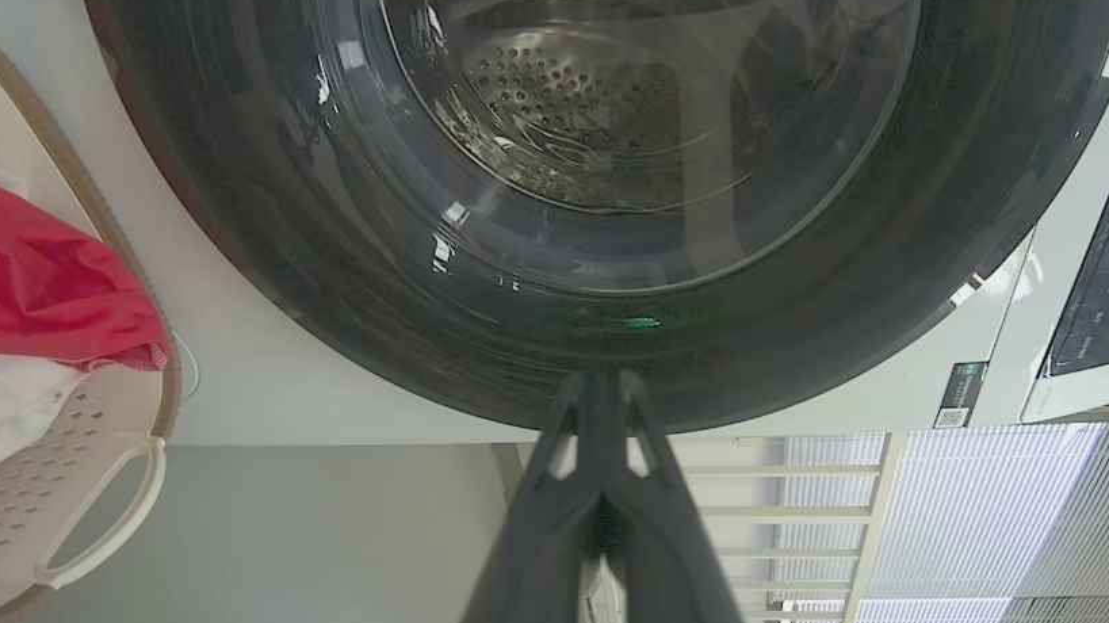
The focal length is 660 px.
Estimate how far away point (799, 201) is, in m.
0.393
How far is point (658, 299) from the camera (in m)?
0.440
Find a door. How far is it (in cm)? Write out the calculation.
Pixel: (180, 149)
Opposite edges: (133, 120), (1089, 120)
Apparent size = 1089 - 133 = 956 px
True size ≈ 48.3 cm
Distance = focal length · true size / apparent size = 660 · 48.3 / 956 = 33.3 cm
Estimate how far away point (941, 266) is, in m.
0.356
